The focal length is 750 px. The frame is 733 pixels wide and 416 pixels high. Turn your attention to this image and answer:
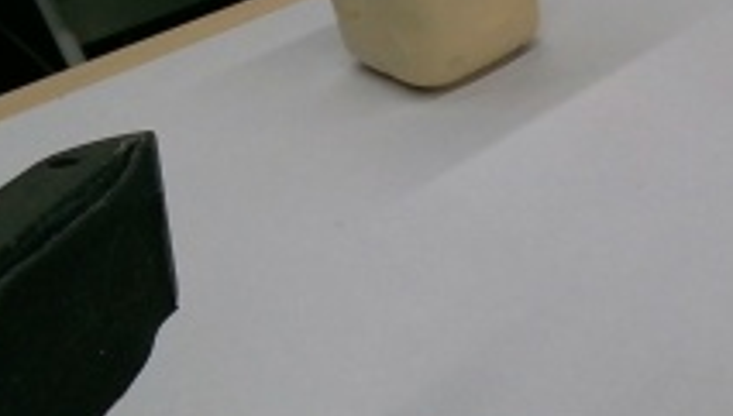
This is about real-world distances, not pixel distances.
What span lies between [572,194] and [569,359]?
0.254ft

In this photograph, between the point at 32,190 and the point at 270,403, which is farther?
the point at 270,403

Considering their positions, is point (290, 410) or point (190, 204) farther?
point (190, 204)

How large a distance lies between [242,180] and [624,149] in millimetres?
158

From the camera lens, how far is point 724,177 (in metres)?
0.254

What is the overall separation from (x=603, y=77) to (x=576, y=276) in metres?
0.133

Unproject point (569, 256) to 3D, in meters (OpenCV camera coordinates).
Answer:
(0.067, 0.016, 0.241)

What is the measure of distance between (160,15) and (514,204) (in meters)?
1.587

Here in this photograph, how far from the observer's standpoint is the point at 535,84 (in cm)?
33.7

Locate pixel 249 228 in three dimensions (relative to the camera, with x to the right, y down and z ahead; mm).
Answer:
(-43, 7, 297)

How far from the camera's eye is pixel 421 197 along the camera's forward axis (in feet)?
0.941

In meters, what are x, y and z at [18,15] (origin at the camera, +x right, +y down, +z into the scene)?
(-0.724, -0.411, 1.684)

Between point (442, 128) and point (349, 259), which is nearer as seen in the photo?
point (349, 259)

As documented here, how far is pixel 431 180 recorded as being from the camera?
0.294 meters

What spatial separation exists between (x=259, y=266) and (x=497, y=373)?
10.1 centimetres

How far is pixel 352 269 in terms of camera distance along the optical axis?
0.262 m

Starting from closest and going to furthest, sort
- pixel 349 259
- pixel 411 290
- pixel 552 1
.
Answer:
1. pixel 411 290
2. pixel 349 259
3. pixel 552 1

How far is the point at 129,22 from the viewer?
169.2 cm

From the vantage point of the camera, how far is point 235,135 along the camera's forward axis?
0.359 metres

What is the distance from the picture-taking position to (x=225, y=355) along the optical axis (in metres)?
0.244

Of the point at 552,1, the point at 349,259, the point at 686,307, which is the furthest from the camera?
the point at 552,1

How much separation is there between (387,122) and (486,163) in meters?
0.062

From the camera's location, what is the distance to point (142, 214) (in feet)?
0.291
